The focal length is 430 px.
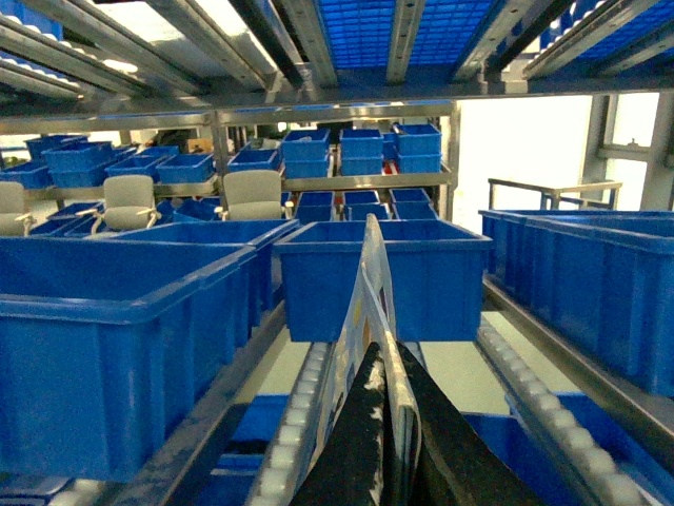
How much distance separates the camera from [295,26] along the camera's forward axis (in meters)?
0.65

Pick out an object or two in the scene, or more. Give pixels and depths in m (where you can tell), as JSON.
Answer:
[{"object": "flower gift bag", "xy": [363, 286]}, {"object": "conveyor", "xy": [300, 423], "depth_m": 0.490}]

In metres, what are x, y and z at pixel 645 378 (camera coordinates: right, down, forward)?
(0.331, 0.130, 0.467)

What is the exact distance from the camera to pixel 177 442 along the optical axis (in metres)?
0.40

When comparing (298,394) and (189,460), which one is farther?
(298,394)

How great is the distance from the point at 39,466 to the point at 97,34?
601 millimetres

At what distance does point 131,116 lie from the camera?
4.015 ft

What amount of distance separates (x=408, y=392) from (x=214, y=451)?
40.9 centimetres

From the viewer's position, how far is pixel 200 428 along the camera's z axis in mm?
416

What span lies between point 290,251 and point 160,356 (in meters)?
0.34

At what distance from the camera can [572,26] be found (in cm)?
71.5

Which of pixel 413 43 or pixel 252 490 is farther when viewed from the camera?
pixel 413 43

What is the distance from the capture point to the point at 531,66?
89.6 cm

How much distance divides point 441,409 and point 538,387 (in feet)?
1.76

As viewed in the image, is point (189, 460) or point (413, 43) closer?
point (189, 460)

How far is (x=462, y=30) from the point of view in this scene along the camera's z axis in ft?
2.36

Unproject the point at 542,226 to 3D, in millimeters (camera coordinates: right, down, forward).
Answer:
(328, -61, 706)

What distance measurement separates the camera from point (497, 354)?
2.160 ft
